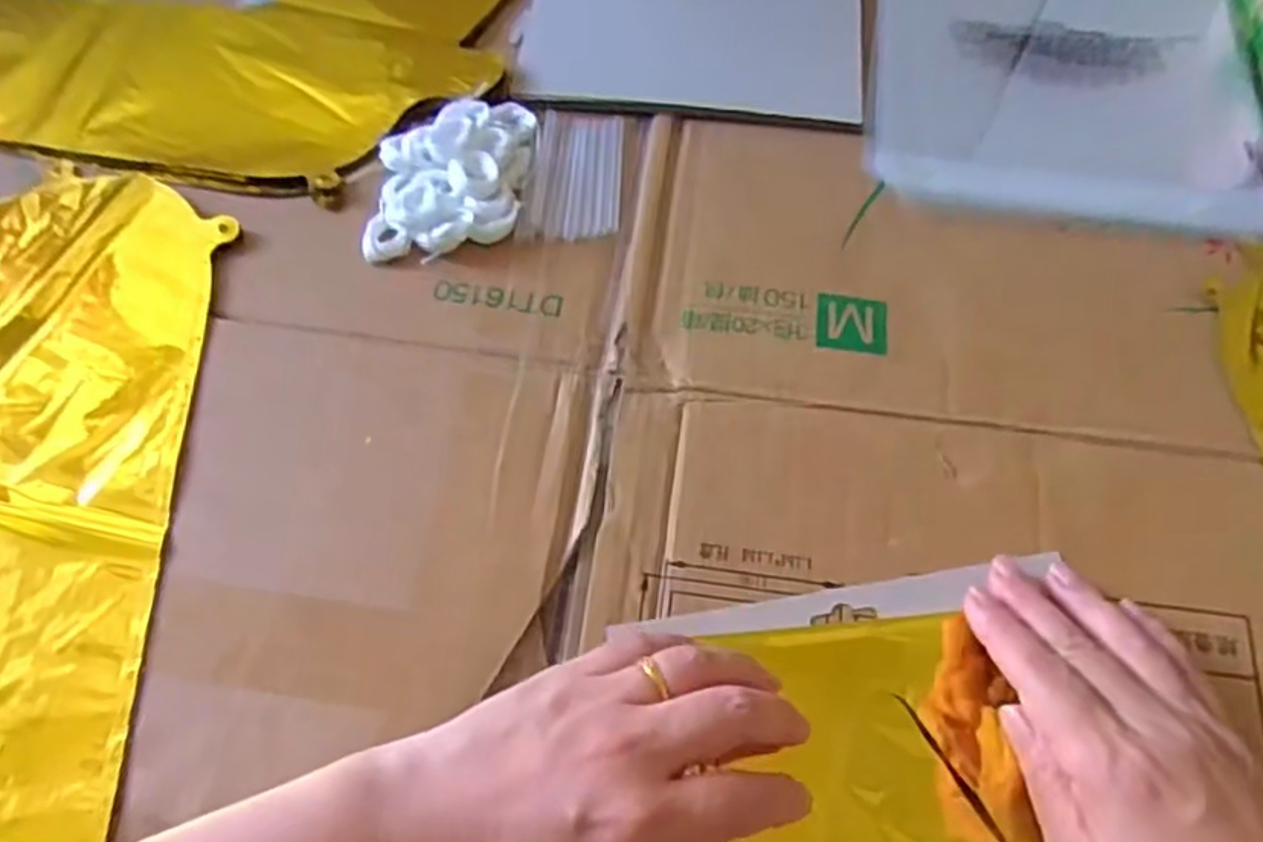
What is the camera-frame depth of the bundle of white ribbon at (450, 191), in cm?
45.4
